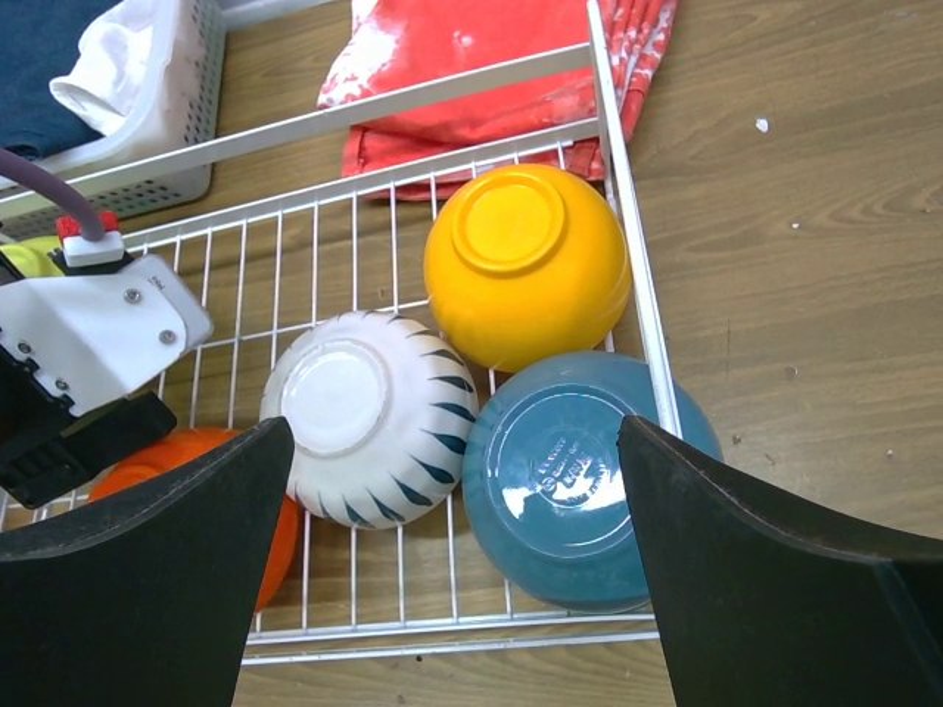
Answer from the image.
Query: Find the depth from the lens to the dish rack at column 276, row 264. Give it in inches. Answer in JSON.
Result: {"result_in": 16.5}
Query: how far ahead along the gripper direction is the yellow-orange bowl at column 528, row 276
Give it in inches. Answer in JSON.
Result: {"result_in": 4.6}
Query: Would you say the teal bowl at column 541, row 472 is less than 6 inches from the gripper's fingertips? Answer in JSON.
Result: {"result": true}
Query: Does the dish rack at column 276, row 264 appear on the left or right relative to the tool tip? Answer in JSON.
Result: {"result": "left"}
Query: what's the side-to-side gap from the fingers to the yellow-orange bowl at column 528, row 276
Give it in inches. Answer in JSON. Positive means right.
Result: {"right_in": 1.2}
